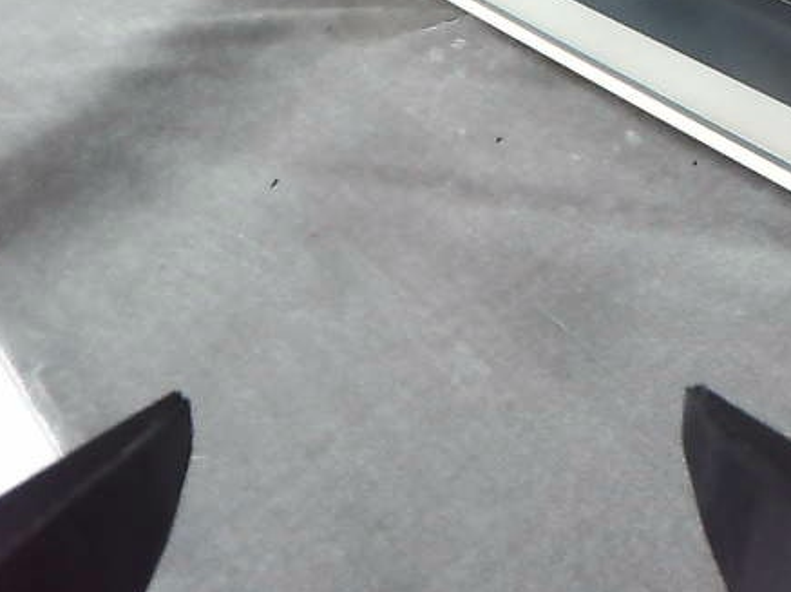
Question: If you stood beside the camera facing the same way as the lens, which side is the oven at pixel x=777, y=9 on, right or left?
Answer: right

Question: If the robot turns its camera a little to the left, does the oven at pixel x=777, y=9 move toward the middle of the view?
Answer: no

